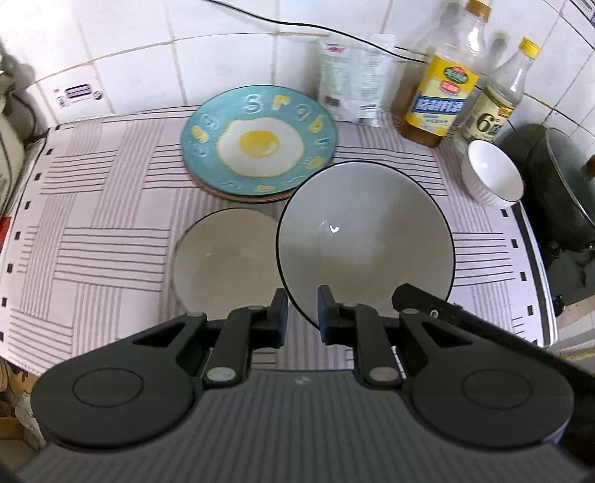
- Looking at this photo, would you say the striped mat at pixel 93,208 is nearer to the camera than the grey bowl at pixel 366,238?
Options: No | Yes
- No
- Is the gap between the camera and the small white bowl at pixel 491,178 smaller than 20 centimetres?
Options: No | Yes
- No
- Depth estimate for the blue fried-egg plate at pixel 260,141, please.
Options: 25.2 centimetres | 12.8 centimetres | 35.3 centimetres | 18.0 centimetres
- 35.3 centimetres
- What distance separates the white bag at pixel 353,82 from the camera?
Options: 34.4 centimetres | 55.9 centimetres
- 34.4 centimetres
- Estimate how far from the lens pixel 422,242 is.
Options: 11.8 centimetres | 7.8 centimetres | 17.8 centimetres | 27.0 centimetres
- 17.8 centimetres
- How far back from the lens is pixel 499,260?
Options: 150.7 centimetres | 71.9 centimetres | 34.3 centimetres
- 34.3 centimetres
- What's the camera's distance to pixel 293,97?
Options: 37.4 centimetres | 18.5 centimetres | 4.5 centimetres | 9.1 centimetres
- 37.4 centimetres
